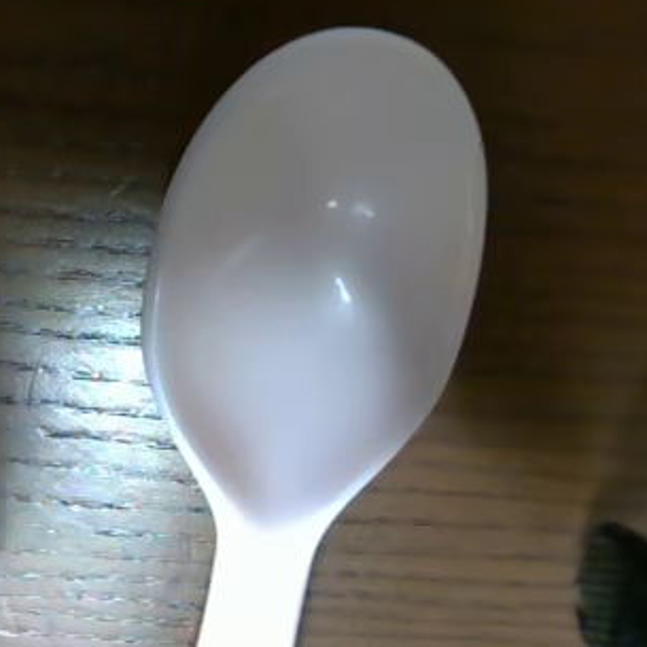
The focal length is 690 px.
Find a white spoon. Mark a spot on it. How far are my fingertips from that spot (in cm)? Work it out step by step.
Where the fingertips would meet: at (270, 570), depth ≈ 9.5 cm
White spoon: at (317, 302), depth ≈ 7.0 cm
Forward = object depth - fingertip depth = 7.0 - 9.5 = -2.5 cm
Right of the fingertips ≈ 0.5 cm
Down from the fingertips ≈ -3.6 cm
Total distance = sqrt(forward^2 + right^2 + down^2) = sqrt((-2.5)^2 + 0.5^2 + (-3.6)^2) = 4.4 cm
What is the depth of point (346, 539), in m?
0.099
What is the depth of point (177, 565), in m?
0.101
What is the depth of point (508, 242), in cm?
7.5
